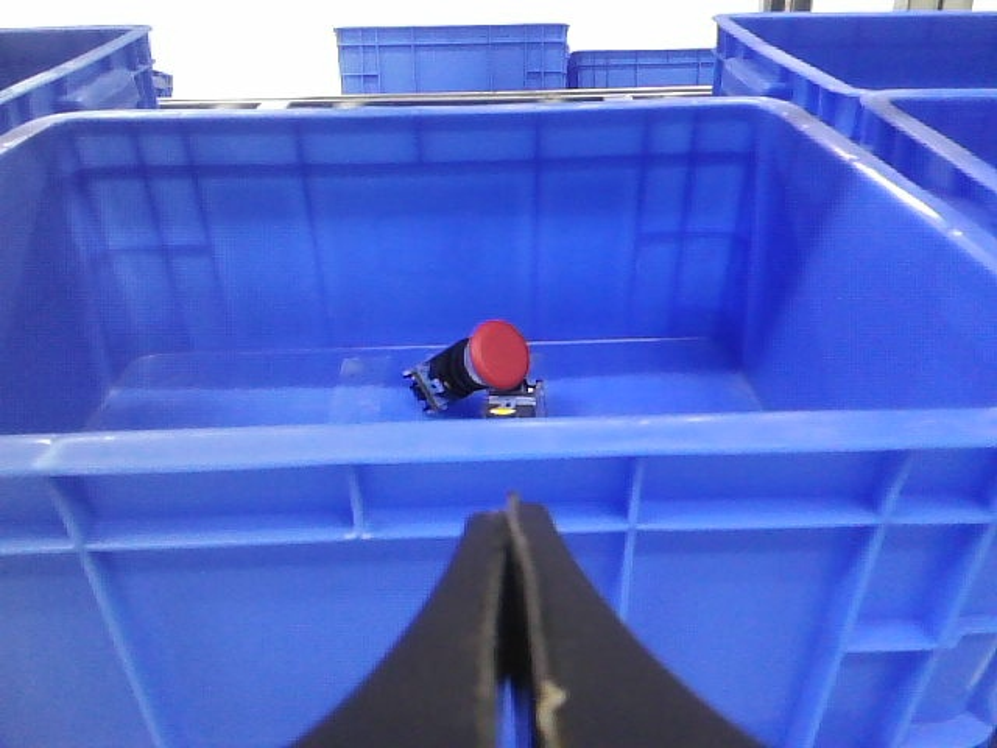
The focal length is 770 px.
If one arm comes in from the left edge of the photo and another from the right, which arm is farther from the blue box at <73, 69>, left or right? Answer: right
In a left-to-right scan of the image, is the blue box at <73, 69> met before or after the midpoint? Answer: before
